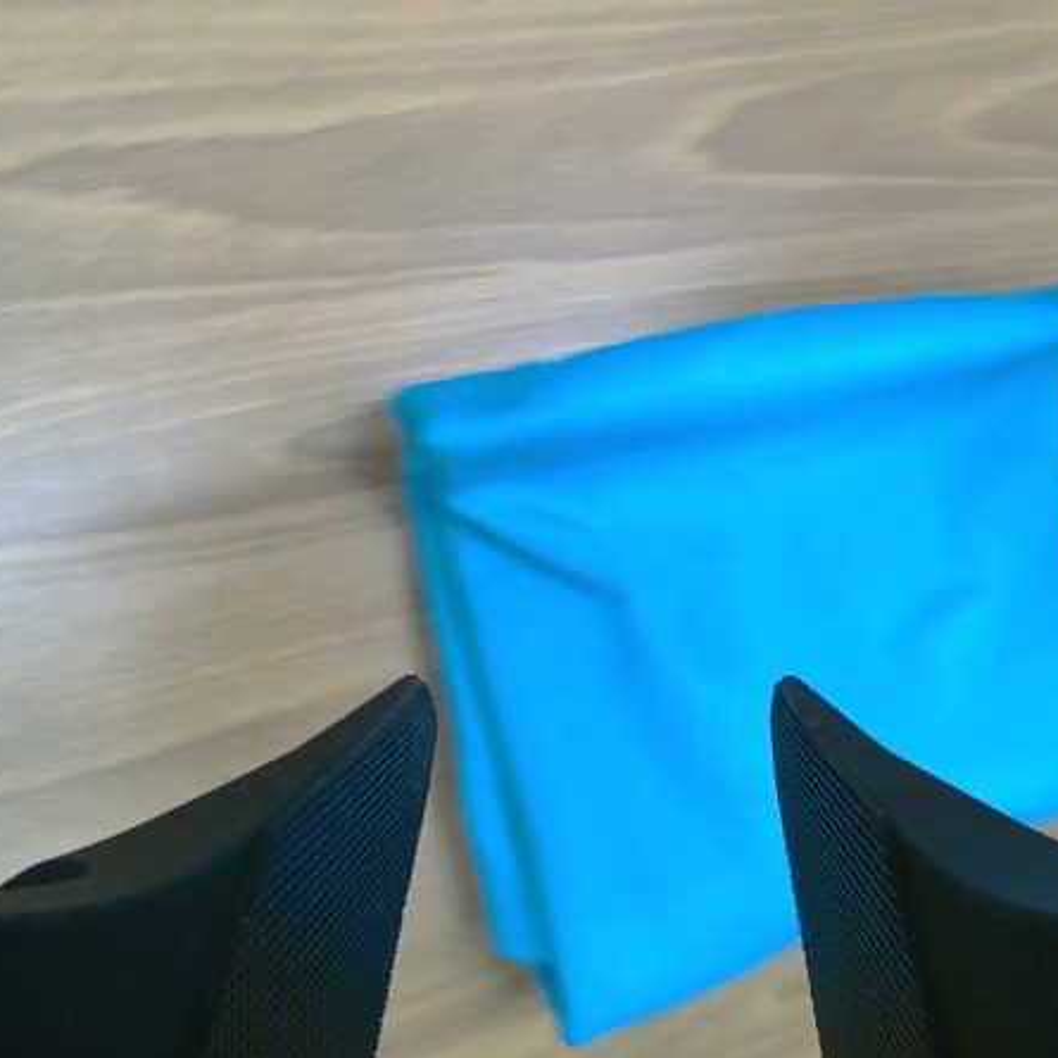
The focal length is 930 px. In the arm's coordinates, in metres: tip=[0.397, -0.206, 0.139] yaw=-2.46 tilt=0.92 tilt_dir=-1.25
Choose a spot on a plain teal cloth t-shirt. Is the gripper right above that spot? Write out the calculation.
Plain teal cloth t-shirt: pixel (674, 521)
Spot straight below the gripper: (440, 641)
Gap right in the picture ≈ 0.071 m
Gap up in the picture ≈ 0.033 m
Picture right, in the arm's axes = (cos(yaw), sin(yaw)) = (cos(-2.46), sin(-2.46)) = (-0.777, -0.630)
Picture up, in the arm's axes = (-sin(yaw), cos(yaw)) = (0.630, -0.777)
Move = gap right · picture right + gap up · picture up = 0.071 · (-0.777, -0.630) + 0.033 · (0.630, -0.777) = (-0.034, -0.070) m
New position = tip + move = (0.397, -0.206) + (-0.034, -0.070) = (0.363, -0.276) m
Distance to move = √((-0.034)² + (-0.070)²) = 0.078 m
Lined up (within 0.02 m)? 0.078 ≥ 0.02, so no
